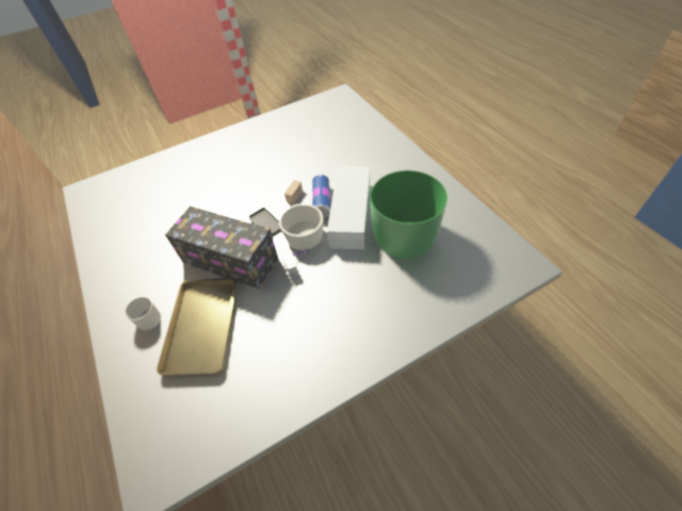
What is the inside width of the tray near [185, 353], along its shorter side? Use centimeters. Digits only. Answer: 13.1
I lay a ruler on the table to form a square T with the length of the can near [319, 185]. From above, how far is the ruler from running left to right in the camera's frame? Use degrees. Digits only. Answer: 2
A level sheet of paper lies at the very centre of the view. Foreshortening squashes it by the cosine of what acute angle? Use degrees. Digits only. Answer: 38
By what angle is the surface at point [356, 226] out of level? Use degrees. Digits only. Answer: 1
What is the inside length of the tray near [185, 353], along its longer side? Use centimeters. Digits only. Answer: 23.0
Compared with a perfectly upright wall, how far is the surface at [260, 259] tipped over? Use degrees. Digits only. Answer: 0
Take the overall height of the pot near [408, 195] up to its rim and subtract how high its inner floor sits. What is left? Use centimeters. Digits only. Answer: 13.6
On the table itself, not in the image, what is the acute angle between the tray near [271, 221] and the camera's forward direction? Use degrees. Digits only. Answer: 35
